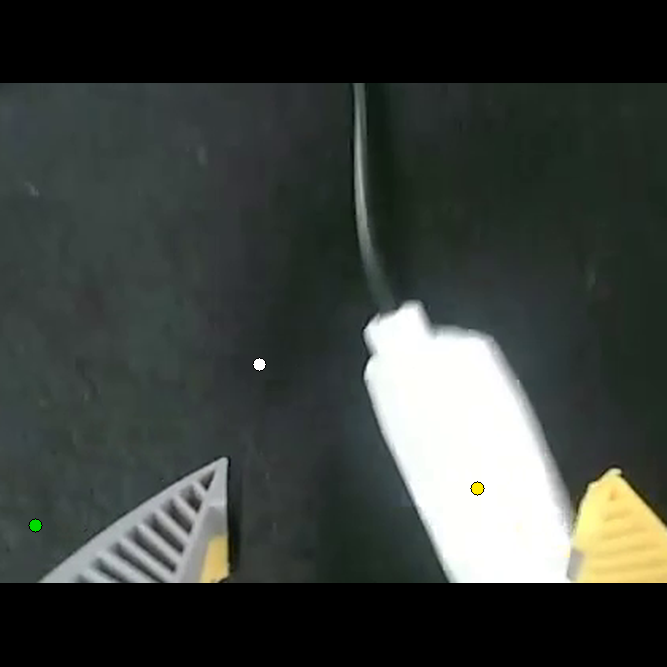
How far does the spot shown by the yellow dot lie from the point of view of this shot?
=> ~12.1 centimeters
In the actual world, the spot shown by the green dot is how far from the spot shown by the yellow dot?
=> ~8.6 centimeters
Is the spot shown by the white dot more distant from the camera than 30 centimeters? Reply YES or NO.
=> NO
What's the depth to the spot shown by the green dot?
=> ~13.9 centimeters
